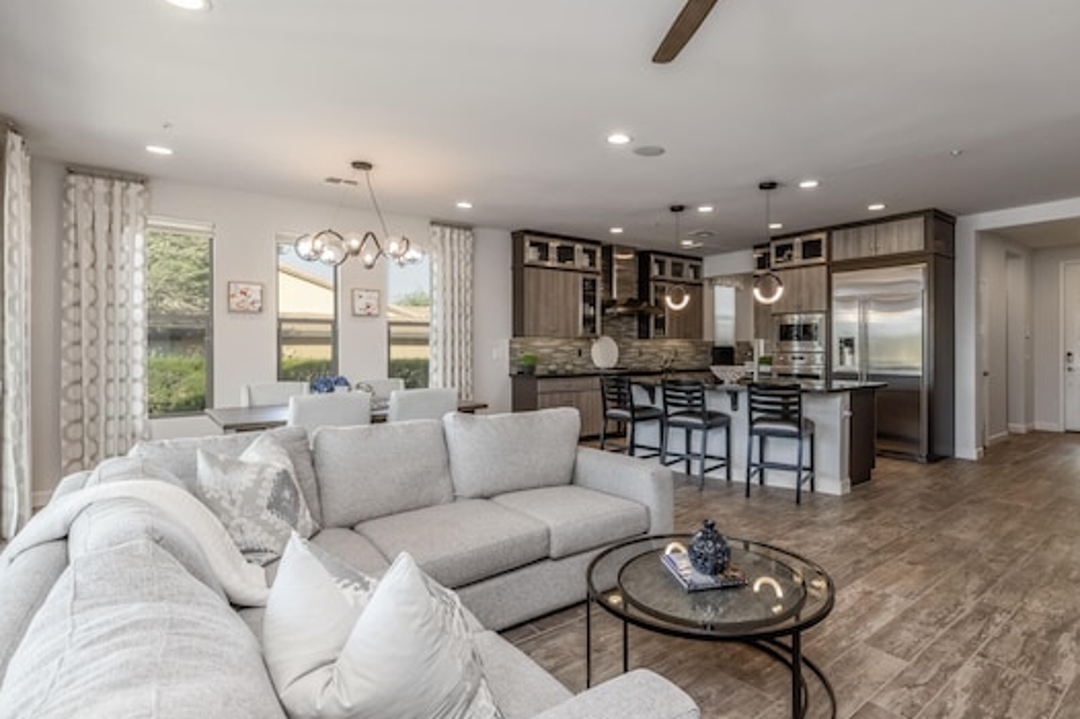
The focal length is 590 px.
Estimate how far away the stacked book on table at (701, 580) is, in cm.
202.7
